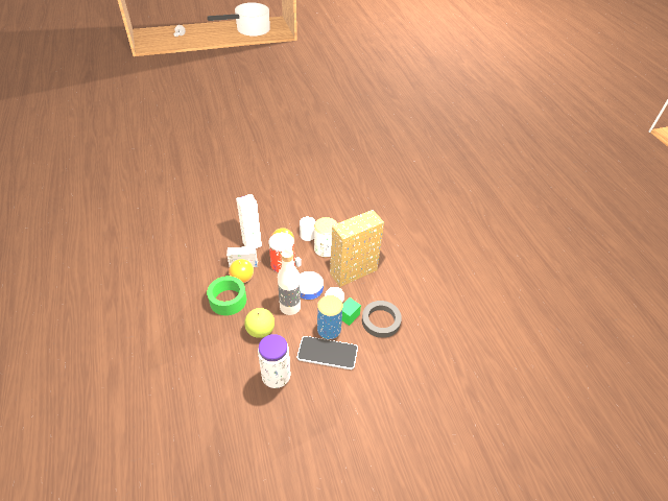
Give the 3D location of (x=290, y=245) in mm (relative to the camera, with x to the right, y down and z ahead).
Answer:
(-126, -14, 1456)

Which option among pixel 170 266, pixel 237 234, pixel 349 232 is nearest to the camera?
pixel 349 232

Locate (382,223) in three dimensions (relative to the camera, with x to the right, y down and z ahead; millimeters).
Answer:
(135, -74, 1389)

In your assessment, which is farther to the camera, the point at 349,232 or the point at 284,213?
the point at 284,213

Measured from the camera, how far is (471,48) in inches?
100.91

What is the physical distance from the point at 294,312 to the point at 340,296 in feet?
0.45

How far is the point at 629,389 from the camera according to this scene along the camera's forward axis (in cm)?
129.8

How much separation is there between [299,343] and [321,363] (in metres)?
0.09

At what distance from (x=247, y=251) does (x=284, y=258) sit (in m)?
0.26

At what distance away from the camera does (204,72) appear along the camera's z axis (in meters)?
2.30

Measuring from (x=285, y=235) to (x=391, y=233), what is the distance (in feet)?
1.24

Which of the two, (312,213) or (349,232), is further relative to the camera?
(312,213)

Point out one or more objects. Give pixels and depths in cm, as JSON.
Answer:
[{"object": "bottle", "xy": [288, 285], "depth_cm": 132.3}, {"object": "block", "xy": [351, 311], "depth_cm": 138.3}, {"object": "phone", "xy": [328, 353], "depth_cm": 133.7}]

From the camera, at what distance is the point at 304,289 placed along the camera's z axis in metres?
1.44

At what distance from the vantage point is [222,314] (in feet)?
4.64

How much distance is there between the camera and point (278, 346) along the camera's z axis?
1189 millimetres

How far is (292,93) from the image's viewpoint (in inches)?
86.97

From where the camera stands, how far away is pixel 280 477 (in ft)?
3.71
